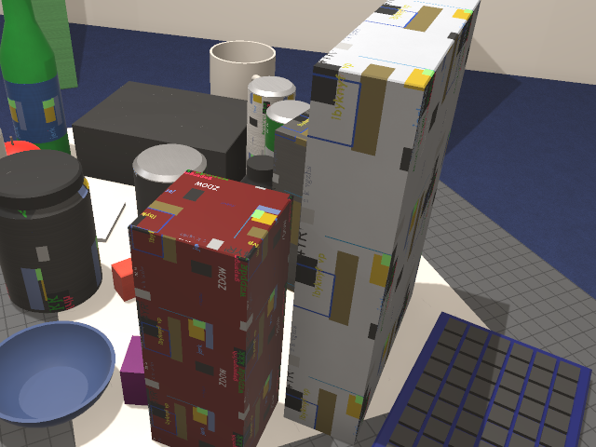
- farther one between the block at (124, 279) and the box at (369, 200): The block
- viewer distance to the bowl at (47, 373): 48.3 centimeters
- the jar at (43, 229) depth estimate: 48.8 centimeters
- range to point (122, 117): 72.2 centimeters
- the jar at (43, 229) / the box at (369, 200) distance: 28.8 centimeters
